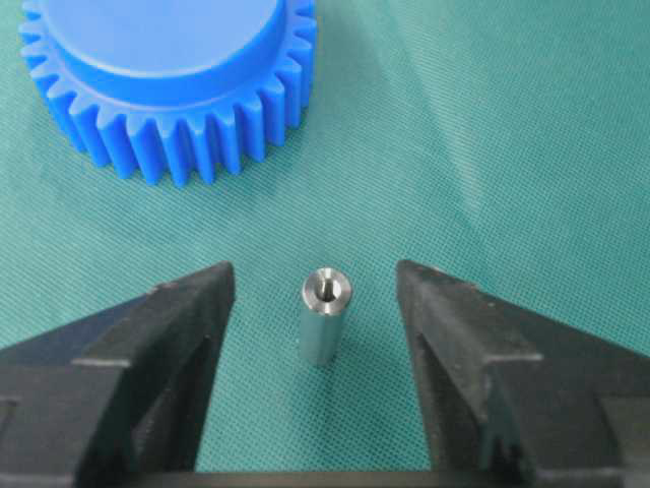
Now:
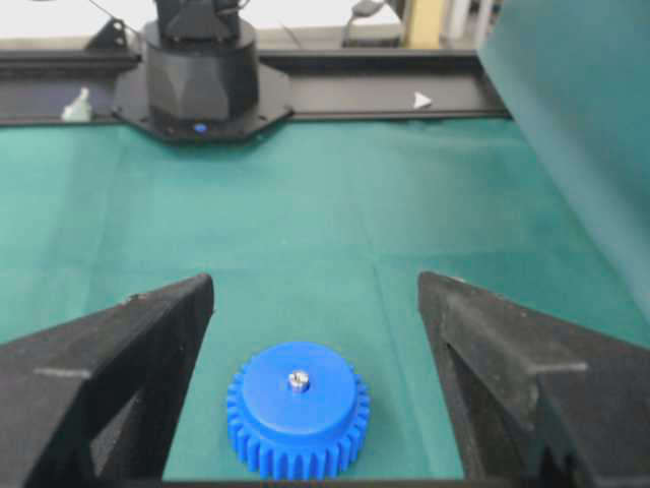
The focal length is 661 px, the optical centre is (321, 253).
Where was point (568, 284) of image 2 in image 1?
out of view
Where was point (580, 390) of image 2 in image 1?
on the gripper
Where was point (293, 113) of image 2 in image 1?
out of view
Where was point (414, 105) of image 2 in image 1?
out of view
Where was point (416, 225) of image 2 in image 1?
out of view
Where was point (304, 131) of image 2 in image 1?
out of view
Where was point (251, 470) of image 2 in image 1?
[101, 169]
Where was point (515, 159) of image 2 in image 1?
out of view
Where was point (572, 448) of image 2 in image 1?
on the gripper
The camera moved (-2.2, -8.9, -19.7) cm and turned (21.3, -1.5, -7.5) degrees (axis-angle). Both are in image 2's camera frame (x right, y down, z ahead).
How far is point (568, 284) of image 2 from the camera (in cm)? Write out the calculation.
Match in image 1: out of view, so can't triangulate
Depth by eye ≈ 54.1 cm
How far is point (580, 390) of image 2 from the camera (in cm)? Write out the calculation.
Match in image 1: it moves with the camera, so can't triangulate
Depth by eye ≈ 8.4 cm
